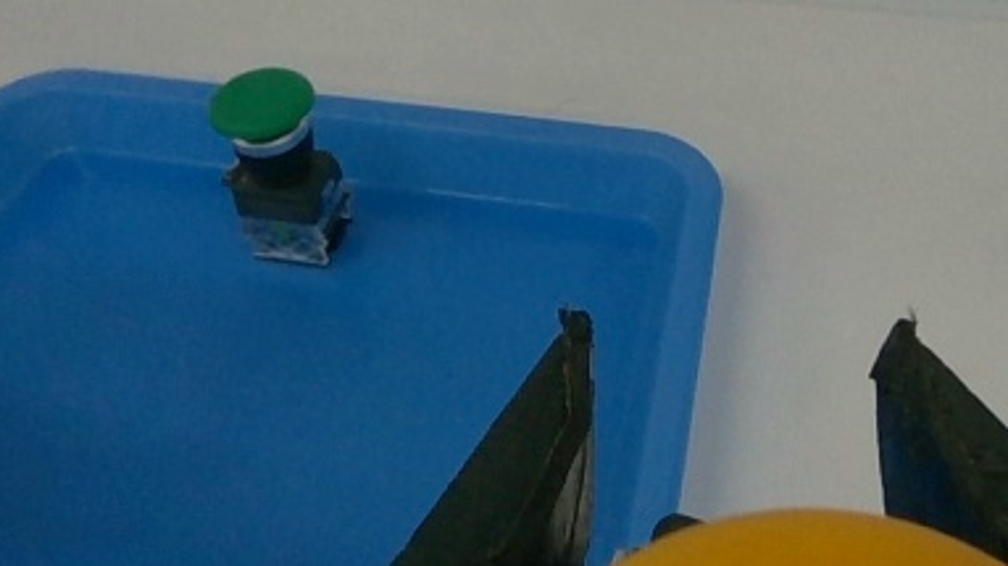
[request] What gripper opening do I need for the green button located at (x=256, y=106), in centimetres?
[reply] It measures about 3.6cm.
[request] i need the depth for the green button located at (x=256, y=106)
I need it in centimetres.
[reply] 37.8cm, roughly.
